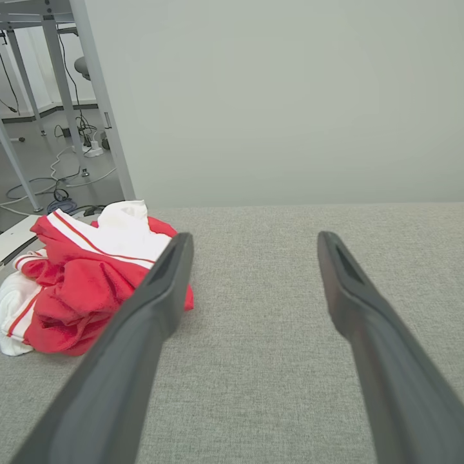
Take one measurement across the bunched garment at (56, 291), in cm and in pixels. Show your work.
True size ≈ 19.5 cm
Opposite edges: (5, 354), (132, 201)
Apparent size = sqrt((132 - 5)^2 + (354 - 201)^2) = 199 px
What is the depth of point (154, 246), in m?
0.32
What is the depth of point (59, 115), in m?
2.63
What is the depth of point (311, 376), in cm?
23.6
